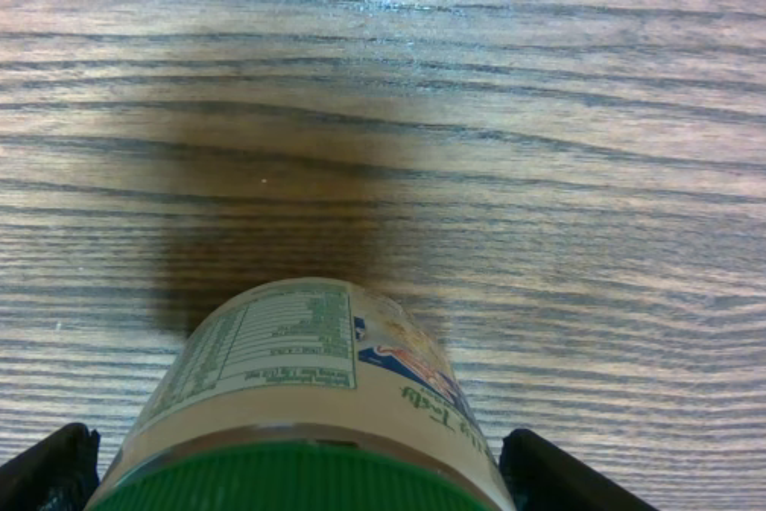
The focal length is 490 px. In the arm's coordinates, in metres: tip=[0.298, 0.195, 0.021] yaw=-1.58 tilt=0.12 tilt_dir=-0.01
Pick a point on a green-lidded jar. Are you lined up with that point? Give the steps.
Green-lidded jar: pixel (304, 443)
Where the gripper would land: (311, 377)
Offset right in the image ≈ 0.000 m
Offset up in the image ≈ 0.023 m (as if seen from straight overhead; perspective puts the point's pixel below the landing spot)
Image right, in the arm's axes = (cos(yaw), sin(yaw)) = (cos(-1.58), sin(-1.58)) = (-0.009, -1.000)
Image up, in the arm's axes = (-sin(yaw), cos(yaw)) = (1.000, -0.009)
Move = offset right × image right + offset up × image up = 0.000 × (-0.009, -1.000) + 0.023 × (1.000, -0.009) = (0.023, 0.000) m
Goal = tip + move = (0.298, 0.195) + (0.023, 0.000) = (0.321, 0.195) m
Distance to move = √(0.023² + 0.000²) = 0.023 m
Lined up (within 0.02 m)? 0.023 ≥ 0.02, so no
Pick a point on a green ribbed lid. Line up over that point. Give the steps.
Green ribbed lid: pixel (271, 493)
Where the gripper would land: (311, 377)
Offset right in the image ≈ -0.003 m
Offset up in the image ≈ 0.022 m (as if seen from straight overhead; perspective puts the point's pixel below the landing spot)
Image right, in the arm's axes = (cos(yaw), sin(yaw)) = (cos(-1.58), sin(-1.58)) = (-0.009, -1.000)
Image up, in the arm's axes = (-sin(yaw), cos(yaw)) = (1.000, -0.009)
Move = offset right × image right + offset up × image up = -0.003 × (-0.009, -1.000) + 0.022 × (1.000, -0.009) = (0.022, 0.003) m
Goal = tip + move = (0.298, 0.195) + (0.022, 0.003) = (0.320, 0.198) m
Distance to move = √(0.022² + 0.003²) = 0.022 m
Lined up before moving (within 0.02 m)? 0.022 ≥ 0.02, so no
